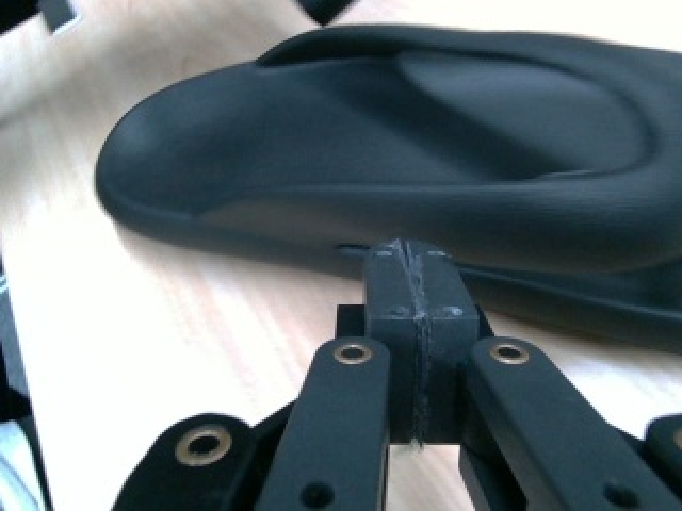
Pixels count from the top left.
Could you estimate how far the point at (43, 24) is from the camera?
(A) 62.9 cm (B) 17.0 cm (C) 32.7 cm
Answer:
C
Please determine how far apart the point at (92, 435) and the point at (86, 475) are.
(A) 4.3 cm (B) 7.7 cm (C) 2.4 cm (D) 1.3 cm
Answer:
D
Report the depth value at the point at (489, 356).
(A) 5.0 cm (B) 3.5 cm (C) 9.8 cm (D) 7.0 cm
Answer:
D
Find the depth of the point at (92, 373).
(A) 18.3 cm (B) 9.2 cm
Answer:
A
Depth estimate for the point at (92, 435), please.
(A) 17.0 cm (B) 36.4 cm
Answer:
A
